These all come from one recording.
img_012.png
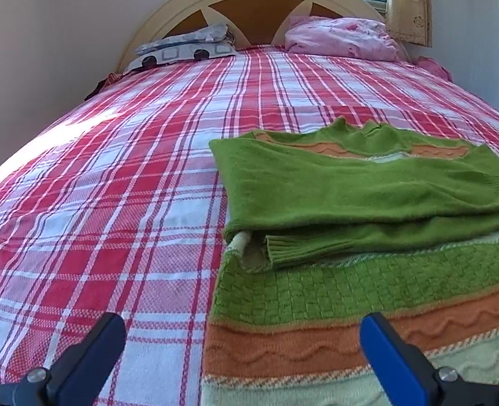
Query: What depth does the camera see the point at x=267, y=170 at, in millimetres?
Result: 268
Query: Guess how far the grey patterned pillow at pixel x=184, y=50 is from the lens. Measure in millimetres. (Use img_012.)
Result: 1281
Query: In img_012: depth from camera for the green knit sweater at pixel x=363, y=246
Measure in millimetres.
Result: 194
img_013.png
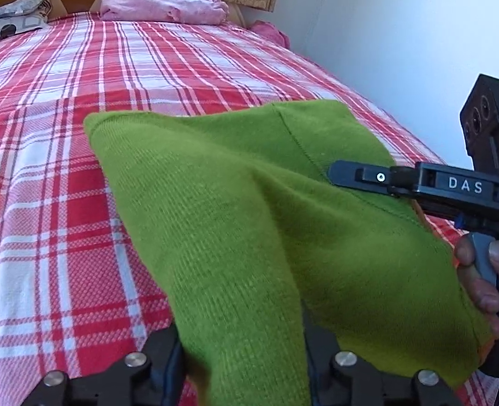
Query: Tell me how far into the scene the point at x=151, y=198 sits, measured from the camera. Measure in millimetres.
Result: 117
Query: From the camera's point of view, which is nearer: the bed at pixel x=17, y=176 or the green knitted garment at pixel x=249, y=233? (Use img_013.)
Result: green knitted garment
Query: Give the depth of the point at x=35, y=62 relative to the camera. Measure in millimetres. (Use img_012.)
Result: 1264
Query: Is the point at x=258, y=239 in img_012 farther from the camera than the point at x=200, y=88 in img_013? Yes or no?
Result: no
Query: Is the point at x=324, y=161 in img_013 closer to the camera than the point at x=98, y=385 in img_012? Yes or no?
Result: no
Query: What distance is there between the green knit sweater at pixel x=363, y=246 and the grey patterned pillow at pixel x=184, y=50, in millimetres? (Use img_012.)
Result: 1425
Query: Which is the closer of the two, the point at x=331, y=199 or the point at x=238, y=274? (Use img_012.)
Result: point at x=238, y=274
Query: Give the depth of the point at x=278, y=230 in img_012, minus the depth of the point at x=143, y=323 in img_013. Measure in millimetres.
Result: 76
